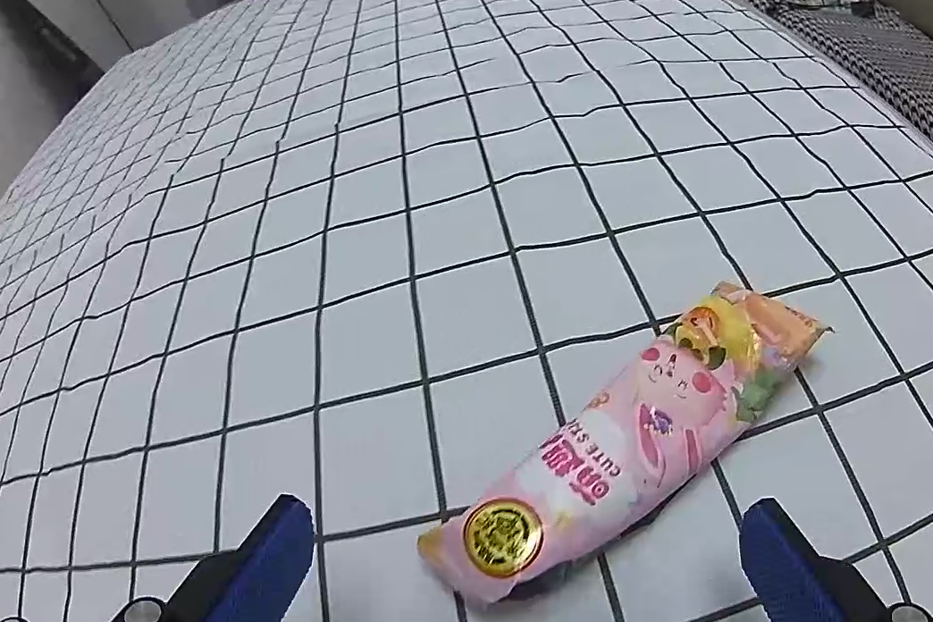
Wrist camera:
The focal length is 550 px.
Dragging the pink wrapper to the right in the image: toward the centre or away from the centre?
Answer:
Away from the centre
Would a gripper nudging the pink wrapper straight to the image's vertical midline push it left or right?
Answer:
Left
